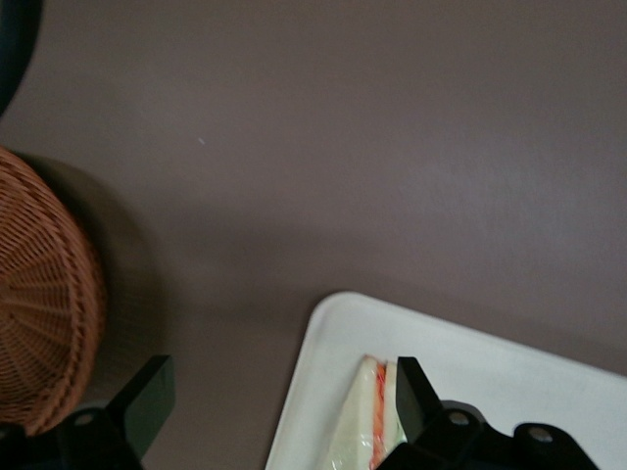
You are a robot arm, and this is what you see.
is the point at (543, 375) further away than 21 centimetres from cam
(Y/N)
Y.
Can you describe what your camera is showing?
Two dark gripper fingers are over a plain greyish-brown surface, with part of a round woven brown basket on the left and a white tray holding a wrapped, wedge-shaped item that looks like a sandwich at the bottom.
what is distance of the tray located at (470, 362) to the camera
31.9 centimetres.
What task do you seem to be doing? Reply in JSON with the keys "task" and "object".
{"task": "apparently picking up or placing an item at a white tray", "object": "wrapped wedge-shaped item that looks like a sandwich"}
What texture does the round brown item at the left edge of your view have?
Woven, like wicker
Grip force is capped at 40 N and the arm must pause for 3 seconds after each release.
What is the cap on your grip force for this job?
My grip force is capped at 40 N.
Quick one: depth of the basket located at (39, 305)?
34.5 centimetres.
